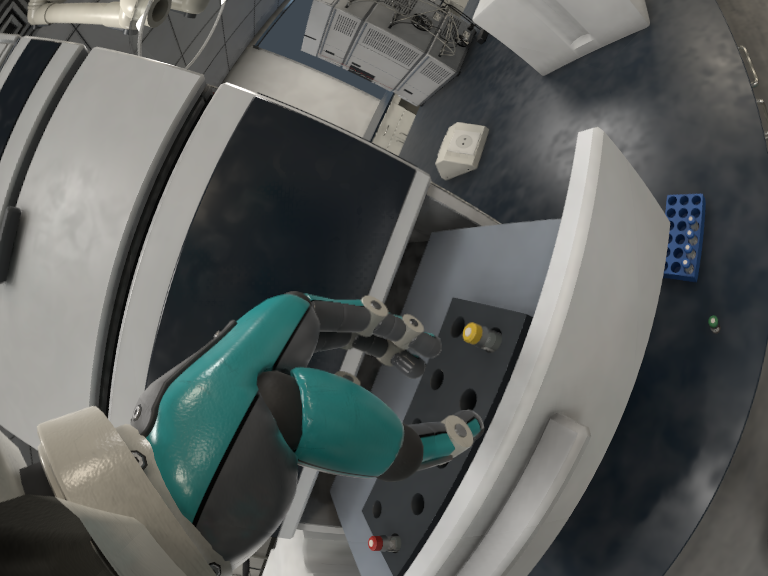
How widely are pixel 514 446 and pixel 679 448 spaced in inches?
11.99

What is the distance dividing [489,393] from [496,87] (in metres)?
1.100

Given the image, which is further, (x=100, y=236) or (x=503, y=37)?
(x=503, y=37)

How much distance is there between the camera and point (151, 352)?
209 mm

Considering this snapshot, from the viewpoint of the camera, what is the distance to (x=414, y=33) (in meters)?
1.193

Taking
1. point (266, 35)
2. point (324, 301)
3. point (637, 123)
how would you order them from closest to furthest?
point (324, 301), point (637, 123), point (266, 35)

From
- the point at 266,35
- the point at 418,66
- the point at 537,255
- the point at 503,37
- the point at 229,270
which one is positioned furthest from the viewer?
the point at 266,35

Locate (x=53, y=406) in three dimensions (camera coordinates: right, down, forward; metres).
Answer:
(-0.305, 0.110, 0.172)

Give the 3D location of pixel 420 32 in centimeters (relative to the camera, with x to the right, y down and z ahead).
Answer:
(17.4, -121.9, 120.2)

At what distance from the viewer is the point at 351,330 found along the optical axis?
104mm

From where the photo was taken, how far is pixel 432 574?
0.112m

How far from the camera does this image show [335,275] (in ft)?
0.832

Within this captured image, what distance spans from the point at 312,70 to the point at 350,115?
0.817m

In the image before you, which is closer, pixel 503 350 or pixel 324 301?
pixel 324 301

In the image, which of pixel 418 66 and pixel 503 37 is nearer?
pixel 503 37

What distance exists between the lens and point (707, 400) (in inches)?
8.10

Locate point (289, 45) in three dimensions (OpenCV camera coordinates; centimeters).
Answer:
(-121.2, -311.0, 321.6)

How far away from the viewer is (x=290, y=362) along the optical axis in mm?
64

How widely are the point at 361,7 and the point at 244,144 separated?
57.88 inches

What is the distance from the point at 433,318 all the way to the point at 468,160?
723mm

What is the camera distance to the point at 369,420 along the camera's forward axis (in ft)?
0.194

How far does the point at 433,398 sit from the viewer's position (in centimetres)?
21.5

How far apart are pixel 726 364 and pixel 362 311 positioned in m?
0.390
